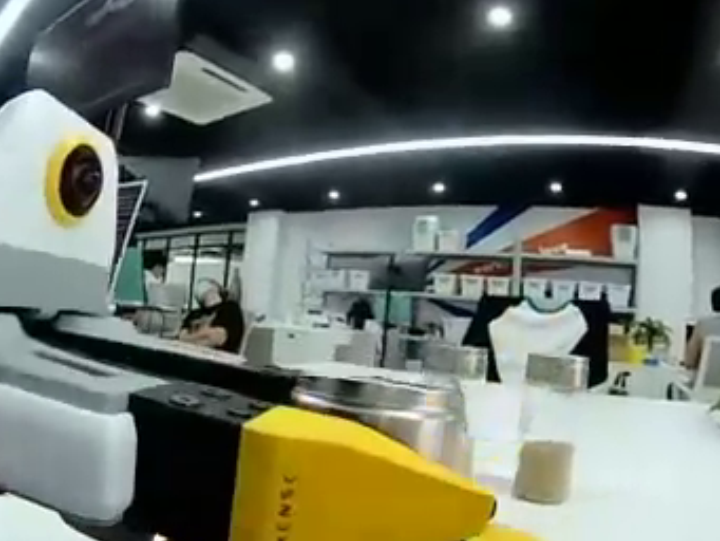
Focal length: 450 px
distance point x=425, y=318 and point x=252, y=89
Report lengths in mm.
My estimate is 3451 mm.
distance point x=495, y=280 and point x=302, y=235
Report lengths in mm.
My estimate is 2526 mm.
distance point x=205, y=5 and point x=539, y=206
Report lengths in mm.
My estimate is 4255 mm.
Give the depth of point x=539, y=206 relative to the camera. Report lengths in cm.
Point x=539, y=206 sits about 511.7 cm away.
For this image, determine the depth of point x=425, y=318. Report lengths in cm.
Its depth is about 545.7 cm.
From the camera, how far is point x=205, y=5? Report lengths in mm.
2458 mm from the camera.
